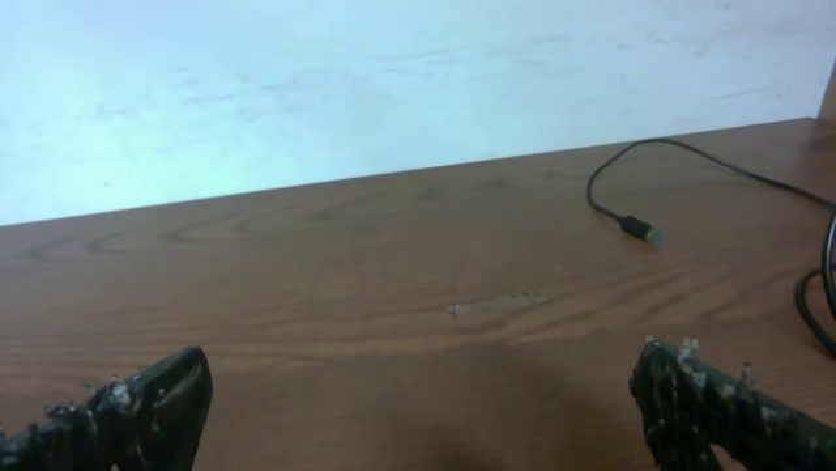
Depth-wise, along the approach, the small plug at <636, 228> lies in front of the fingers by 0.31 m.
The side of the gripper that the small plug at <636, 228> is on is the right.
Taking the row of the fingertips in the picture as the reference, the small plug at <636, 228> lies above it.
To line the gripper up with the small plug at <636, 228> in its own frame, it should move 0.21 m to the right and 0.09 m down.
